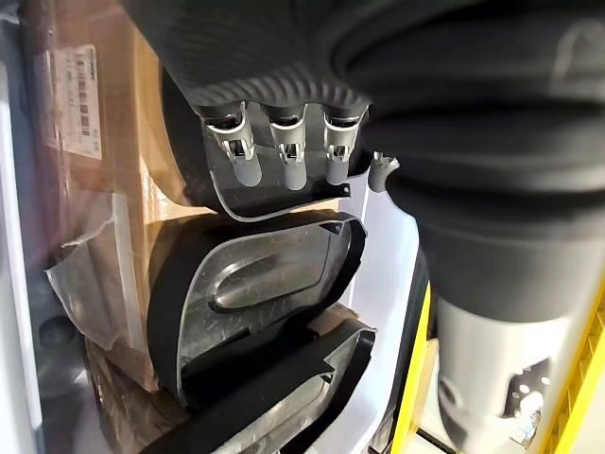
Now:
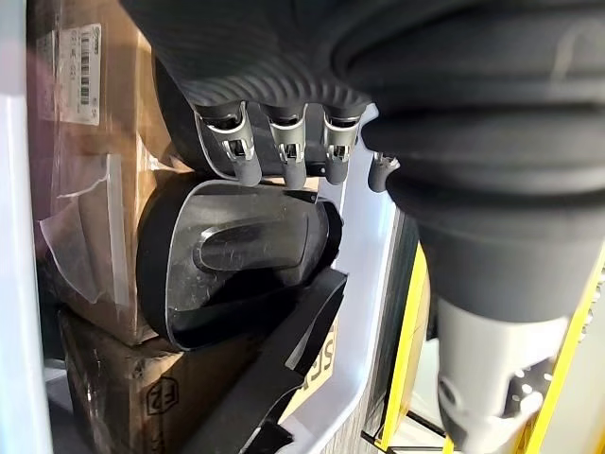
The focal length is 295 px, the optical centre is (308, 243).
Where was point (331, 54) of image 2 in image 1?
on the gripper
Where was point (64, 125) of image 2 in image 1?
[67, 155]
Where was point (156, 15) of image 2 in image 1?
on the gripper
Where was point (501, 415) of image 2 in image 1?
on the gripper
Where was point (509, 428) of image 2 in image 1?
on the gripper
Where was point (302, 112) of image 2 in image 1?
on the gripper
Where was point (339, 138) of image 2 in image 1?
on the gripper
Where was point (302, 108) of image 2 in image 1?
on the gripper
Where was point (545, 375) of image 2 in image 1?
on the gripper
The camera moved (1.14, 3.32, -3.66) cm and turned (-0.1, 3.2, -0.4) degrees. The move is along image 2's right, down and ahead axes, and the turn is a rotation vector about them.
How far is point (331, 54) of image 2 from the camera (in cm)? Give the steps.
In image 1: it moves with the camera, so can't triangulate
Depth by eye ≈ 6.1 cm
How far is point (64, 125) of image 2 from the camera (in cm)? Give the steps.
In image 1: (67, 155)
Lens distortion: small
Without the rotation = (67, 155) rotated by (0.1, -3.2, 0.4) degrees = (39, 148)
Disparity in x = 39 - 64 = -25 px
Pixels from centre = 39 - 308 = -269 px
Depth = (focal length * move right - pixels from centre * move ahead) / disparity = (295 * 1.14 - (-269) * (-3.66)) / (-25) = (336.3 - 984.54) / (-25) = -648.24 / (-25) = 25.9 cm
